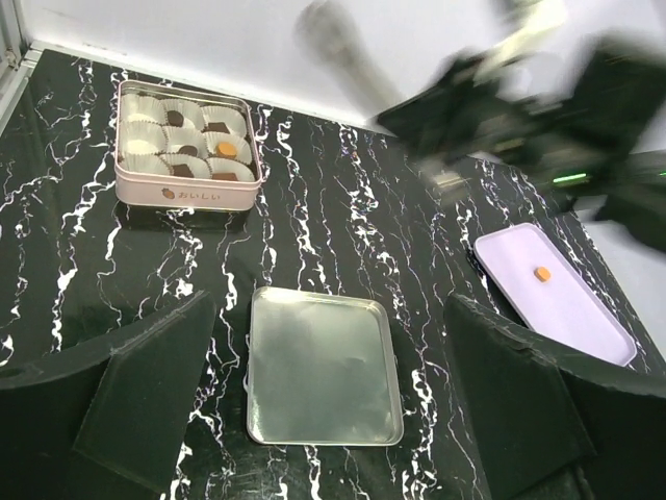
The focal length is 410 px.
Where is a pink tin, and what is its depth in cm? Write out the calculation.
Location: (182, 195)
Opposite edges: (115, 141), (257, 151)
Span in the image = √((257 − 115)² + (151 − 141)²) = 142 px
Real span ≈ 18.7 cm
Distance from the camera = focal length × real span ÷ span in the image = 410 × 18.7 ÷ 142 = 54.0 cm
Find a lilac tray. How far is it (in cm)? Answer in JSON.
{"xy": [567, 307], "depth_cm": 73.4}
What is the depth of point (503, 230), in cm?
77.8
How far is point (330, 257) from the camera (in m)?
0.594
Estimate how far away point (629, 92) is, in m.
0.264
